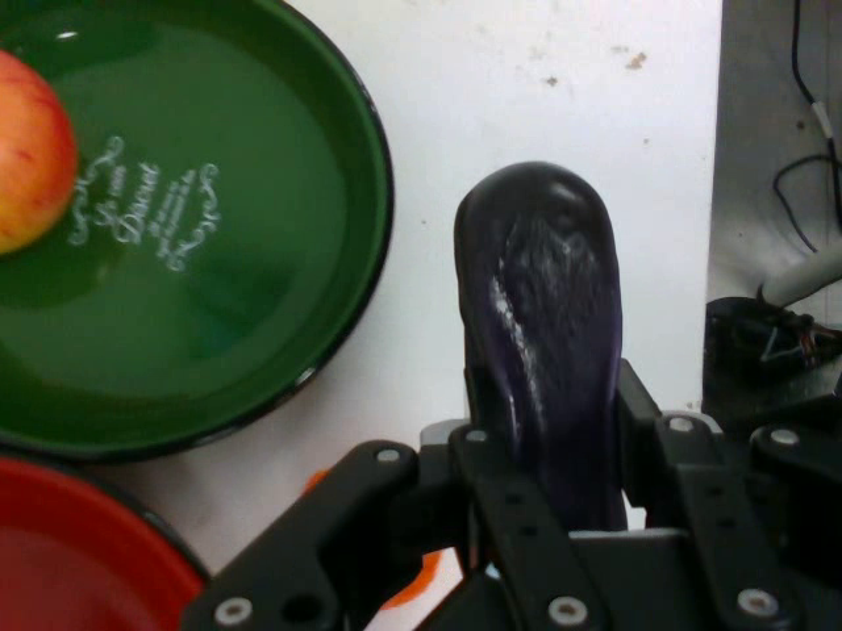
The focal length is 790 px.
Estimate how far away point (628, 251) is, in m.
0.379
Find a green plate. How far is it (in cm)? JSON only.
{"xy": [199, 263], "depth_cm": 34.8}
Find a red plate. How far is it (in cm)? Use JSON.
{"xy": [66, 567], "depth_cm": 30.1}
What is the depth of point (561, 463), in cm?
16.8
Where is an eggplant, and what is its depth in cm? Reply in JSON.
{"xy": [540, 356], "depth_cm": 17.1}
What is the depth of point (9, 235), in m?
0.301
